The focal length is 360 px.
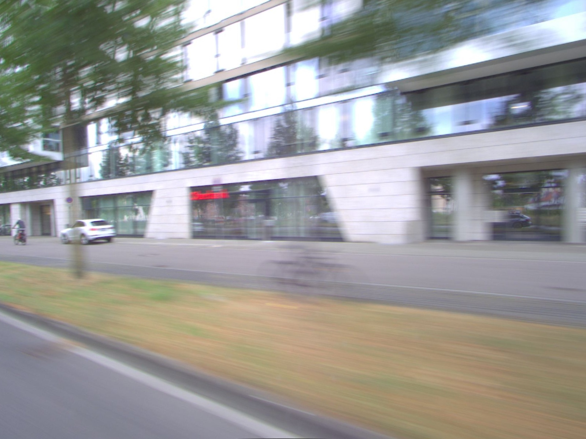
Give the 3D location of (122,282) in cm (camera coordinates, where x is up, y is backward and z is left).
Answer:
(-130, -756, 364)

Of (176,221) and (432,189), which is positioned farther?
(176,221)

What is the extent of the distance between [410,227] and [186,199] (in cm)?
1530

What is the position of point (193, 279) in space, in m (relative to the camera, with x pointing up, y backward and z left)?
(-1.51, -9.29, 2.61)

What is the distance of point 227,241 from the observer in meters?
22.1

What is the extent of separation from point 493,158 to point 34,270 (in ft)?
56.2

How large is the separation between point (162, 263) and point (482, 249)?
12335 mm

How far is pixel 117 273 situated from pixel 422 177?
1446 cm

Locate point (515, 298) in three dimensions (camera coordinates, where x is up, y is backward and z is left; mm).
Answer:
(-1361, -6558, -3992)

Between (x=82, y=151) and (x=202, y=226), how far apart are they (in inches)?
627

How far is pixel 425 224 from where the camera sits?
18789mm

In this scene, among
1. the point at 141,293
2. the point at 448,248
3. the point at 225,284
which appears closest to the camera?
the point at 141,293

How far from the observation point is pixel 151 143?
34.9ft

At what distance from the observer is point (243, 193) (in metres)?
20.9

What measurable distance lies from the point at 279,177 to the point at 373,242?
259 inches

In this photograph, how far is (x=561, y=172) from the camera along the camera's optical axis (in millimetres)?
16685

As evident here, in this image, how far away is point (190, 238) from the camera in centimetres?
2486

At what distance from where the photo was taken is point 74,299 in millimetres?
6237

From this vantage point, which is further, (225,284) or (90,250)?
(90,250)

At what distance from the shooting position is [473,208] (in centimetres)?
1771

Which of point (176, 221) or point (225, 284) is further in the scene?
point (176, 221)

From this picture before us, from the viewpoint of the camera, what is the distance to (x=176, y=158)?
2569cm

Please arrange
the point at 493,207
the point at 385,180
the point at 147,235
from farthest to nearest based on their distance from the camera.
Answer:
the point at 147,235 → the point at 493,207 → the point at 385,180
